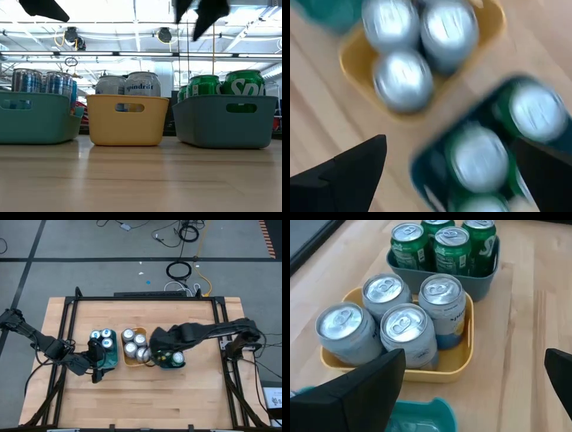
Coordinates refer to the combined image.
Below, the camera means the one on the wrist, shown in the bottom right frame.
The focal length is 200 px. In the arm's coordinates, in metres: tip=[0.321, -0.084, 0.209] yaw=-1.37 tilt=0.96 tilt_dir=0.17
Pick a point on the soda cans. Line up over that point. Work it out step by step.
Soda cans: at (440, 297)
Spot straight below the gripper: (461, 423)
Offset right in the picture ≈ -0.032 m
Offset up in the picture ≈ 0.127 m
Picture right, in the arm's axes = (cos(yaw), sin(yaw)) = (cos(-1.37), sin(-1.37)) = (0.199, -0.980)
Picture up, in the arm's axes = (-sin(yaw), cos(yaw)) = (0.980, 0.199)
Move = offset right × picture right + offset up × picture up = -0.032 × (0.199, -0.980) + 0.127 × (0.980, 0.199) = (0.118, 0.057) m
New position = tip + move = (0.321, -0.084) + (0.118, 0.057) = (0.439, -0.027) m
Length of the move = √(0.118² + 0.057²) = 0.131 m
Lined up to begin with (within 0.02 m)? 0.131 ≥ 0.02, so no
